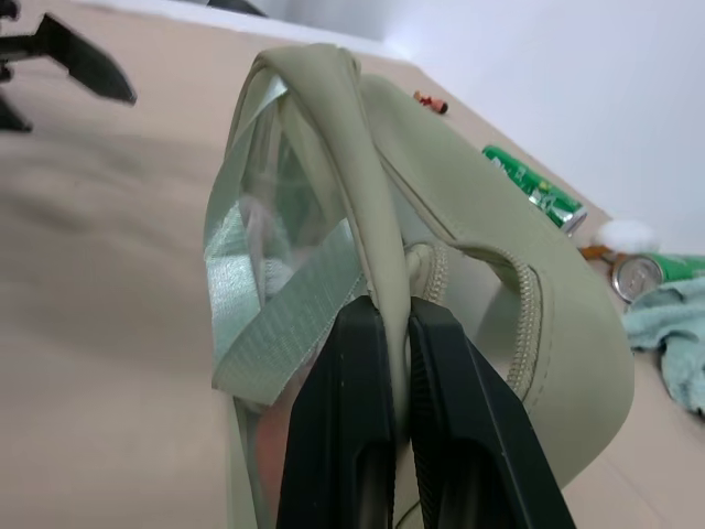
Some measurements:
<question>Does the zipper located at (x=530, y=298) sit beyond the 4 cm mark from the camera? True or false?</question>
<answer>true</answer>
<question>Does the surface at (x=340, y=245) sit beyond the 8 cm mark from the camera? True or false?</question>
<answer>true</answer>
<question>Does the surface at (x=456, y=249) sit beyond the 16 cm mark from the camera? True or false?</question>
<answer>false</answer>
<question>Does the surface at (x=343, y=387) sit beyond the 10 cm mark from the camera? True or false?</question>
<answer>false</answer>
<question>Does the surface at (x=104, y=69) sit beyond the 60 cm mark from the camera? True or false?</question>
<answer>false</answer>
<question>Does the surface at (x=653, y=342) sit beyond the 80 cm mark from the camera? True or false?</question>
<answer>false</answer>
